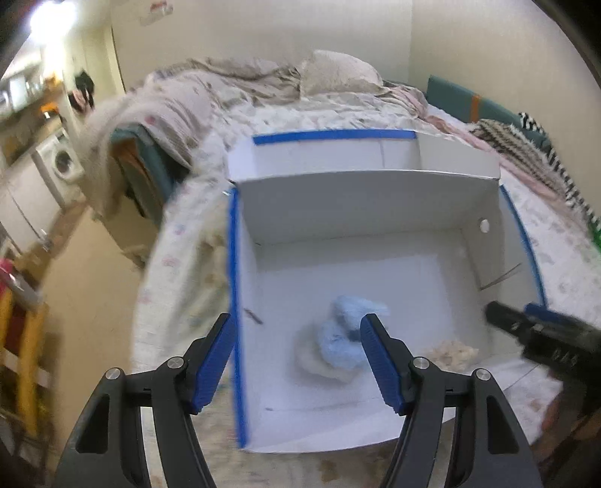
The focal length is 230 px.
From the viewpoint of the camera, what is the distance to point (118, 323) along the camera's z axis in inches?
31.18

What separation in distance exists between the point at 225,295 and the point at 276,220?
13.2 cm

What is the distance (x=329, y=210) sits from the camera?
255 millimetres

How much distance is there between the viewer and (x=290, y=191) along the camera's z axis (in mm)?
222

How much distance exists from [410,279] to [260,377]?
225 mm

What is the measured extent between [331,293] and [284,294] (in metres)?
0.06

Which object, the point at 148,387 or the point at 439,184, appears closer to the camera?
the point at 148,387

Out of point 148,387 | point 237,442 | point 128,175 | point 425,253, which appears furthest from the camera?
point 128,175

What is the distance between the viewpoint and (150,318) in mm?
284

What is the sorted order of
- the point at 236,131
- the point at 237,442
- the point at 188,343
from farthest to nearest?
the point at 236,131 > the point at 188,343 > the point at 237,442

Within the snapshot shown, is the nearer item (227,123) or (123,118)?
(123,118)

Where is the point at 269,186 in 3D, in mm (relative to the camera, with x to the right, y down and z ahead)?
(-27, -65, 212)

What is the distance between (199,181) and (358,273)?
38.5 cm

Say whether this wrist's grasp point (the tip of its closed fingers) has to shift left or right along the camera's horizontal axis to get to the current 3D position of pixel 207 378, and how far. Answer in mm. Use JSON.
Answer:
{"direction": "left", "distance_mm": 34}

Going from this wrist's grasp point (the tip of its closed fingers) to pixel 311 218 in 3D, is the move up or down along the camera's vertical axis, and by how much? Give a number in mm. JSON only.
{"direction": "up", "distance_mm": 78}

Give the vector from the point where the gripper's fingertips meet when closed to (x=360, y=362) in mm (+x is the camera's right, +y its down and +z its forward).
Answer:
(60, 67, 68)

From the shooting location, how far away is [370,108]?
2.706 ft

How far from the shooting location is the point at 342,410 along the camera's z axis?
0.710 feet

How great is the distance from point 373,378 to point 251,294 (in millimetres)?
171

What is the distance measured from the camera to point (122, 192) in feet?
1.54

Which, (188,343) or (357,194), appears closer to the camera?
(357,194)

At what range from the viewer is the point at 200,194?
43.8cm

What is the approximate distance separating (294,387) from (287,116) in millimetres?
842

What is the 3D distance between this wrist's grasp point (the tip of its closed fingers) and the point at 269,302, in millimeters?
156

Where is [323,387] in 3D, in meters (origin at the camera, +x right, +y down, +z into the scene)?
(0.029, 0.150, 0.233)

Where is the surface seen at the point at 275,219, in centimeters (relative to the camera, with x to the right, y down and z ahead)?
(-2.6, -4.1, 26.1)

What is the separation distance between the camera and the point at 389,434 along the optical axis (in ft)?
0.39
